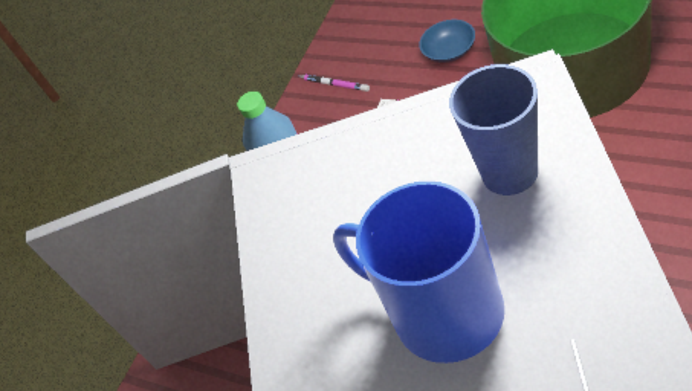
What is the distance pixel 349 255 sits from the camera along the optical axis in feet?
2.113

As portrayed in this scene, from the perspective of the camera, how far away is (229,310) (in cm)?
98.9

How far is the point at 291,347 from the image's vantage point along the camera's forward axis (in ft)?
2.213

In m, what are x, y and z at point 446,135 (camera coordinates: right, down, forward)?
(0.088, -0.052, 0.760)

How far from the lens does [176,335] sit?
1.002 m

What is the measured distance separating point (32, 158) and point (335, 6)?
4.553ft

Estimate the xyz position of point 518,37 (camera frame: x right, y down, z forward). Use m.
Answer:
(0.237, -0.216, 1.205)

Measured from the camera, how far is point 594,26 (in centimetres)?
117.5

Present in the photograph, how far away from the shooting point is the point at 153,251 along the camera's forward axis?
0.886 metres

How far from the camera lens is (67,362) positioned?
1.957m

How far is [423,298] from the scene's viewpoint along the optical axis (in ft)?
1.830

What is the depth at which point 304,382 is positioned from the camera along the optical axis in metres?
0.652

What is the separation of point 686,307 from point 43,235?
2.144 feet

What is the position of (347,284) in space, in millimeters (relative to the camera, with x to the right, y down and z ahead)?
(1, 72, 695)
